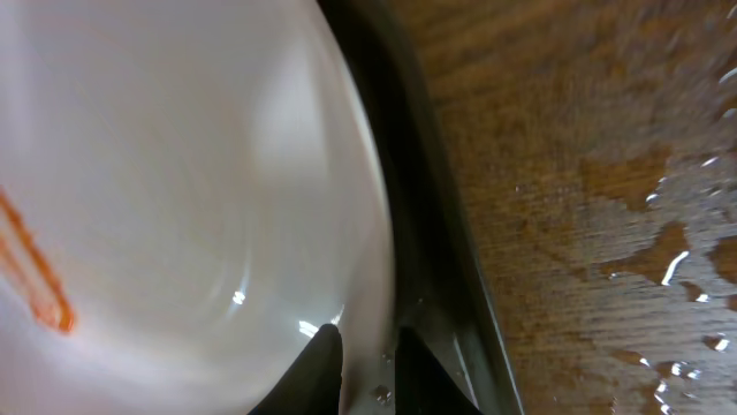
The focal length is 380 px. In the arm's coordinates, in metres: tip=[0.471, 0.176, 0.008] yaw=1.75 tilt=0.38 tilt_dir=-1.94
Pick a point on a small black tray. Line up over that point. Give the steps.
Small black tray: pixel (443, 306)
Where the gripper would land: (375, 325)
Offset right in the picture ~ 0.019 m
Offset up in the picture ~ 0.007 m
Picture right, in the arm's axes = (cos(yaw), sin(yaw)) = (cos(1.75), sin(1.75)) = (-0.178, 0.984)
Picture up, in the arm's axes = (-sin(yaw), cos(yaw)) = (-0.984, -0.178)
Move = offset right * picture right + offset up * picture up = 0.019 * (-0.178, 0.984) + 0.007 * (-0.984, -0.178) = (-0.010, 0.017) m
New position = tip + move = (0.471, 0.176) + (-0.010, 0.017) = (0.461, 0.193) m
Length of the move = sqrt((-0.010)**2 + 0.017**2) = 0.01972 m
Lined up before moving (within 0.02 m)? 0.01972 < 0.02, so yes
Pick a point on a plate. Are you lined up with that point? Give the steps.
Plate: pixel (192, 188)
Where the gripper would land: (375, 325)
Offset right in the picture ~ -0.057 m
Offset up in the picture ~ 0.035 m
Picture right, in the arm's axes = (cos(yaw), sin(yaw)) = (cos(1.75), sin(1.75)) = (-0.178, 0.984)
Picture up, in the arm's axes = (-sin(yaw), cos(yaw)) = (-0.984, -0.178)
Move = offset right * picture right + offset up * picture up = -0.057 * (-0.178, 0.984) + 0.035 * (-0.984, -0.178) = (-0.024, -0.062) m
New position = tip + move = (0.471, 0.176) + (-0.024, -0.062) = (0.447, 0.114) m
Length of the move = sqrt((-0.024)**2 + (-0.062)**2) = 0.066 m
Lined up (within 0.02 m)? 0.066 >= 0.02, so no
